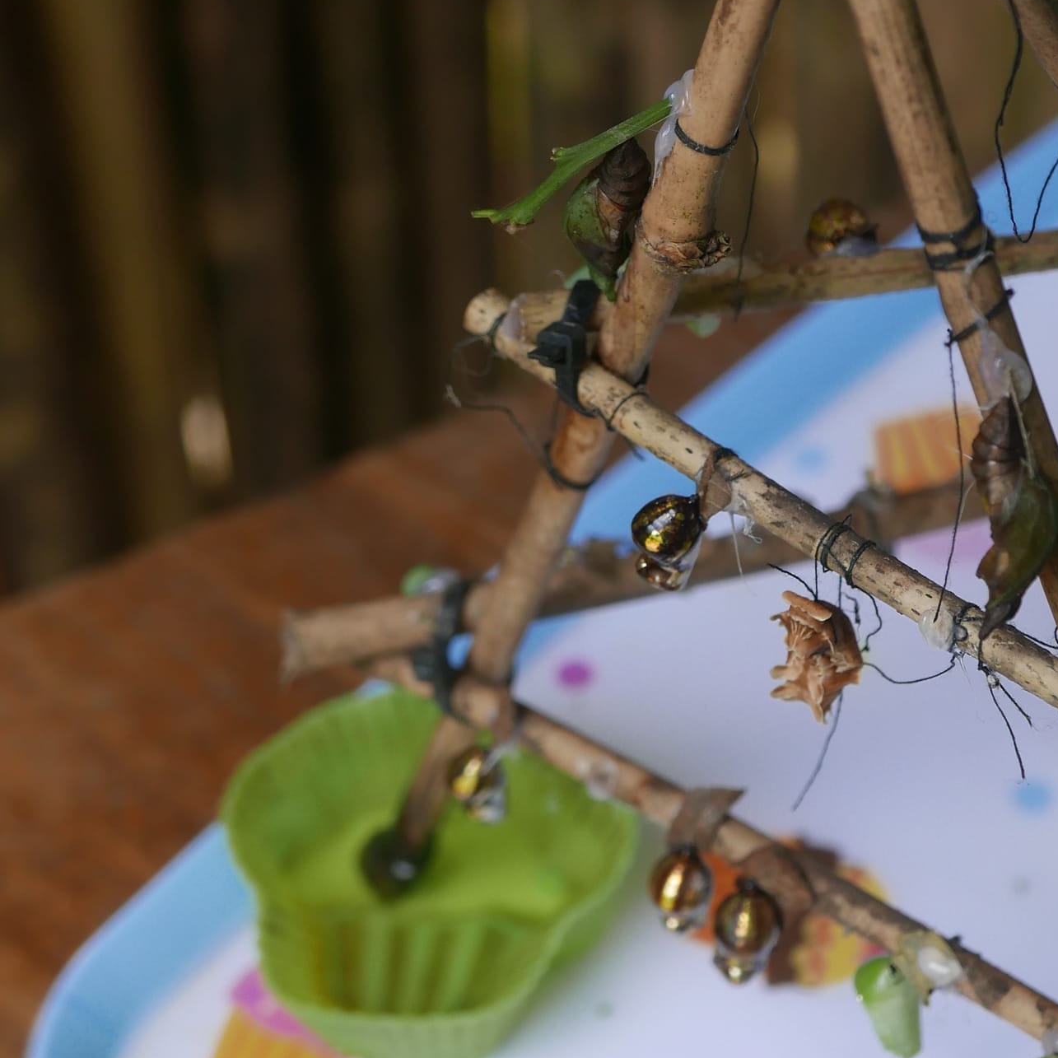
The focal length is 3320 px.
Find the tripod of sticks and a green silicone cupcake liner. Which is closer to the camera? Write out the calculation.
Tripod of sticks: pixel (961, 258), depth ≈ 45.7 cm
Green silicone cupcake liner: pixel (457, 902), depth ≈ 59.9 cm
Compare the depths: 45.7 < 59.9
Closer: tripod of sticks
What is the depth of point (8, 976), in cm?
59.6
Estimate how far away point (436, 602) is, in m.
0.552
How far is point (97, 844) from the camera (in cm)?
62.2
